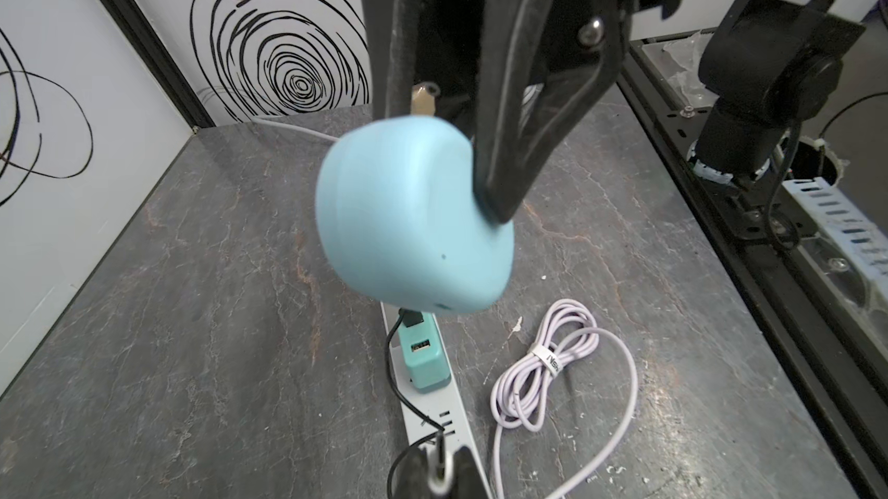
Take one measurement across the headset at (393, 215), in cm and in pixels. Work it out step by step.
Real size ≈ 3.6 cm
Edges: (316, 215), (482, 215)
Apparent size = 482 - 316 = 166 px
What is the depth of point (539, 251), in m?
0.356
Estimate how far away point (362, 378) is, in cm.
30.5
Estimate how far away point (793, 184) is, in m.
0.357
